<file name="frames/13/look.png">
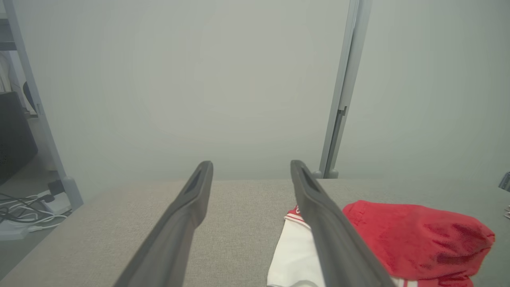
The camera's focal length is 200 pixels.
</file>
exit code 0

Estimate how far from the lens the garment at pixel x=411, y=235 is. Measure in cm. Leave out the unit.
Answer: 23.2
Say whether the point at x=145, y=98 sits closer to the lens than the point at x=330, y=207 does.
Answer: No.
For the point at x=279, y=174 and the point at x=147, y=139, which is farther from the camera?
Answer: point at x=279, y=174
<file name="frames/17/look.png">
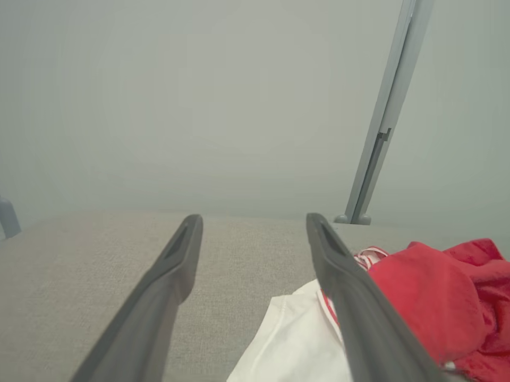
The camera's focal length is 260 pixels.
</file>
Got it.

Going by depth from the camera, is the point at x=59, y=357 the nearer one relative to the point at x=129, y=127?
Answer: Yes.
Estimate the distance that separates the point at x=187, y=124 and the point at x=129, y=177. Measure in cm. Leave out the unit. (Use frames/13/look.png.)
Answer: 31.0
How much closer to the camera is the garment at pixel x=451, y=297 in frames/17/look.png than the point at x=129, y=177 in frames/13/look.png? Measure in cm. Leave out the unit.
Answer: 50.8
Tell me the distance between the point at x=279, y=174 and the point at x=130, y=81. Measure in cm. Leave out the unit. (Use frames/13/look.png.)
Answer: 61.2
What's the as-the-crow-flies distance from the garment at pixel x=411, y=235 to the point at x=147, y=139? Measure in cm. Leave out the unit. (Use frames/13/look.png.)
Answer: 73.9
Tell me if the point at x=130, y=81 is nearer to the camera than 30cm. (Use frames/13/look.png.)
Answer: No.
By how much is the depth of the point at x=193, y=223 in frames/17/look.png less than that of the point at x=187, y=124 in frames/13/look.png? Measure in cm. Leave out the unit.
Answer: 58.1
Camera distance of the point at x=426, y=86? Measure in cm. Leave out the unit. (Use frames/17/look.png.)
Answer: 64.9
